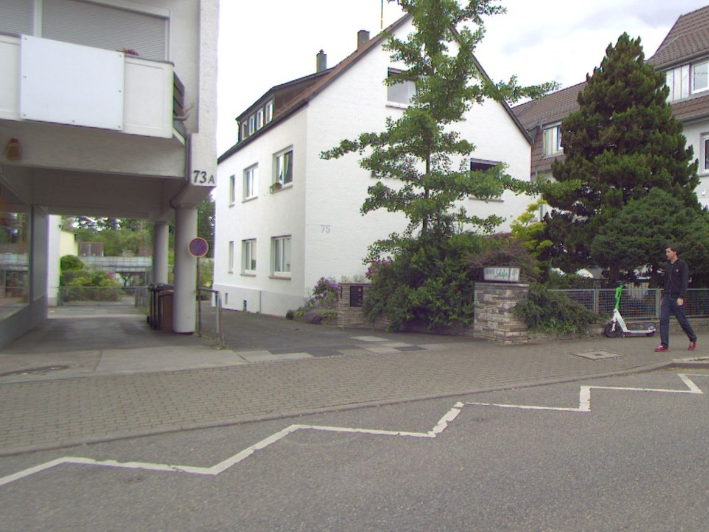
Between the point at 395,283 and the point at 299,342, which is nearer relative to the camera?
the point at 299,342

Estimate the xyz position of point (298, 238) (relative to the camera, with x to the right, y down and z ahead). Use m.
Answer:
(-1.77, -0.86, 20.04)

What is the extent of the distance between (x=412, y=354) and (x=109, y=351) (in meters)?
4.76

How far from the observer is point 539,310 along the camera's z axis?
37.2 ft

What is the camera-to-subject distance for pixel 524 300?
11100 mm

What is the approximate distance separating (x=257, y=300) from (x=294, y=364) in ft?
52.5

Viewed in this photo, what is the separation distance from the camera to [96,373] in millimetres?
8143

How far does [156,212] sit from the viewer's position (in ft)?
56.0

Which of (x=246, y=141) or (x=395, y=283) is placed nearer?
(x=395, y=283)

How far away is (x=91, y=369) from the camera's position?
27.3ft

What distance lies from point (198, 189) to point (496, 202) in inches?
550

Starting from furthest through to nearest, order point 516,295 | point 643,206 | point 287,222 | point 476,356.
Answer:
point 287,222
point 643,206
point 516,295
point 476,356

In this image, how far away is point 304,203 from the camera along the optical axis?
780 inches

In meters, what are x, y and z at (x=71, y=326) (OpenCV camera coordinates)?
(-6.47, 1.35, 14.81)

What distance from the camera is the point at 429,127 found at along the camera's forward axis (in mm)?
11402

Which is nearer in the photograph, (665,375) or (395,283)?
(665,375)

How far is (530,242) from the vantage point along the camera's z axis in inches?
697

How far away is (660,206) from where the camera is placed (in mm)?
13525

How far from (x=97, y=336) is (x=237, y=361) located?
4258 mm

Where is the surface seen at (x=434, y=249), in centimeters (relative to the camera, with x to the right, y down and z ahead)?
(181, -35, 1327)

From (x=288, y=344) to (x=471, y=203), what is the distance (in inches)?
549

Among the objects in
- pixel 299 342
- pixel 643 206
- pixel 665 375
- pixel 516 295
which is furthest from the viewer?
pixel 643 206

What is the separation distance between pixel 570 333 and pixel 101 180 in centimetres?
1200
